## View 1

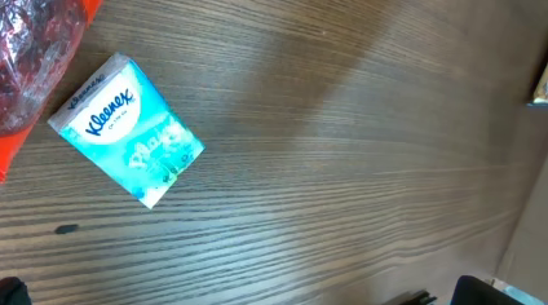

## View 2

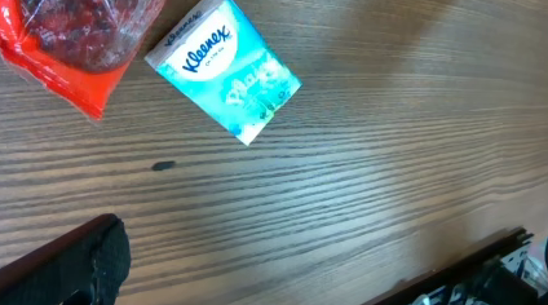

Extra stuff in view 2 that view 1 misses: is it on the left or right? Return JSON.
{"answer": "left"}
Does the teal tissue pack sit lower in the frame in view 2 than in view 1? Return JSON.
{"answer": "no"}
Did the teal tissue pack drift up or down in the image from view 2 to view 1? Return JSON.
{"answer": "down"}
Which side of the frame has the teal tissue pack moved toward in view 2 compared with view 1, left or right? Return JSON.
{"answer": "right"}
